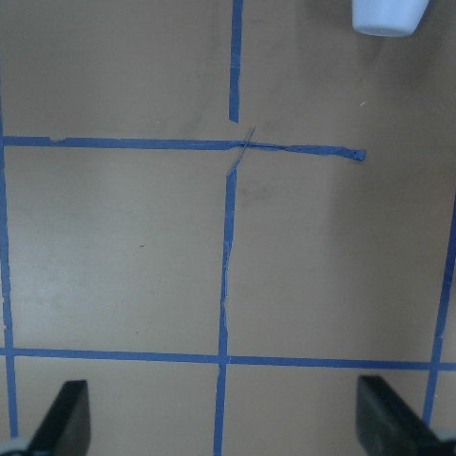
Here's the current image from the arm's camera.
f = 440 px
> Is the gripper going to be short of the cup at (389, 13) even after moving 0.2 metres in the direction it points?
yep
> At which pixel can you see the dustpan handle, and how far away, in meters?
I can't spot any dustpan handle.
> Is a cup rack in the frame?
nope
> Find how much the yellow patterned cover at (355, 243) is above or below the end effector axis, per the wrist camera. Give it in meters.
I can't tell, because I don't see any yellow patterned cover.
